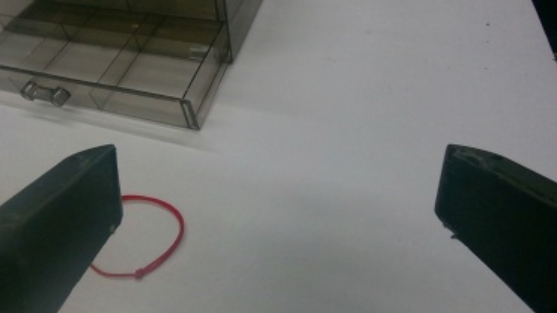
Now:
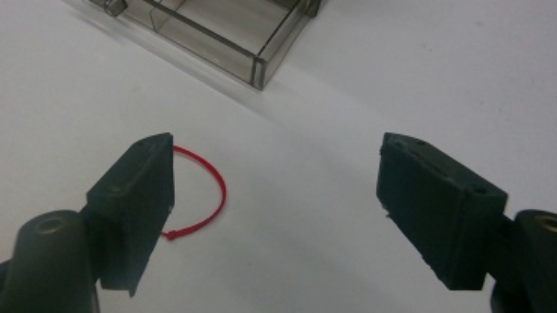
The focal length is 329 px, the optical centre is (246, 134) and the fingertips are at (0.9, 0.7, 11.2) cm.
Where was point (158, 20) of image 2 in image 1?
[100, 99]
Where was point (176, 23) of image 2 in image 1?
[116, 96]
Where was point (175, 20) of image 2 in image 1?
[113, 93]
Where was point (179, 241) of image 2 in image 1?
[147, 278]
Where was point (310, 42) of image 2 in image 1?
[235, 82]
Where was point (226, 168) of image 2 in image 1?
[180, 202]
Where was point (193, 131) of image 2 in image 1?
[144, 179]
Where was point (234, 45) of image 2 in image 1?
[161, 96]
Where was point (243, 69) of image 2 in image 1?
[179, 117]
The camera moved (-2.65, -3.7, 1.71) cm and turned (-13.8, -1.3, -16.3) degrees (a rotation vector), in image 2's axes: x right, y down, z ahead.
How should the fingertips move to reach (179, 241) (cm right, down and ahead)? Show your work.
In image 1: (147, 278)
Lens distortion: small
Corrected for the turn = (147, 278) rotated by (13.8, 1.3, 16.3) degrees = (138, 162)
Shift in y = 162 − 241 = -79 px
Pixels from centre = 162 − 134 = 28 px
Depth = (focal length × move down − pixels from centre × move ahead) / shift = (329 × (-3.7) − 28 × 1.71) / (-79) = (-1217.3 − 47.88) / (-79) = -1265.18 / (-79) = 16.0 cm
Right of the camera = (x − centre x) × depth / focal length = (179 − 246) × 16.0 / 329 = -3.3 cm
Down from the camera = (y − centre y) × depth / focal length = (241 − 134) × 16.0 / 329 = 5.2 cm
Offset = (right, down, depth) − fingertips = (-3.3, 5.2, 16.0) − (0.9, 0.7, 11.2) = (-4.2, 4.5, 4.8) cm
Would the fingertips close on that exact spot? no
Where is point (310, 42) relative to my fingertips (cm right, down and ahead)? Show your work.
In image 1: (235, 82)
Lens distortion: small
Corrected for the turn = (235, 82) rotated by (13.8, 1.3, 16.3) degrees = (270, -3)
Shift in y = -3 − 42 = -45 px
Pixels from centre = -3 − 134 = -137 px
Depth = (focal length × move down − pixels from centre × move ahead) / shift = (329 × (-3.7) − (-137) × 1.71) / (-45) = (-1217.3 − (-234.27)) / (-45) = -983.03 / (-45) = 21.8 cm
Right of the camera = (x − centre x) × depth / focal length = (310 − 246) × 21.8 / 329 = 4.2 cm
Down from the camera = (y − centre y) × depth / focal length = (42 − 134) × 21.8 / 329 = -6.1 cm
Offset = (right, down, depth) − fingertips = (4.2, -6.1, 21.8) − (0.9, 0.7, 11.2) = (3.3, -6.8, 10.6) cm
Would the fingertips close on that exact spot? no
